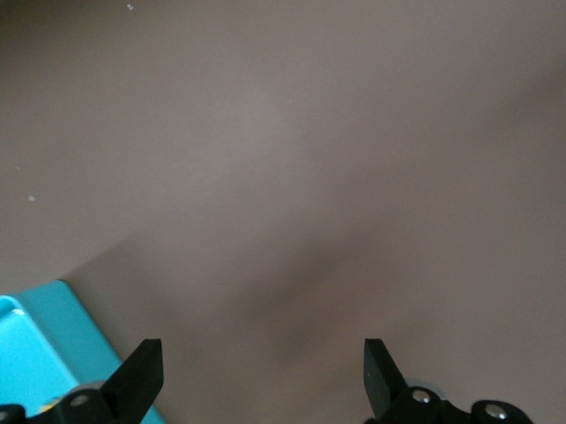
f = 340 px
To line up with the turquoise bin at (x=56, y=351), the gripper must shift left.
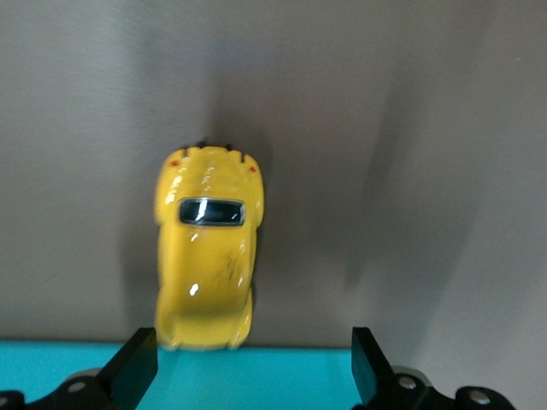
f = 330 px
To line up with the yellow beetle car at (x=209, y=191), the gripper must shift left.
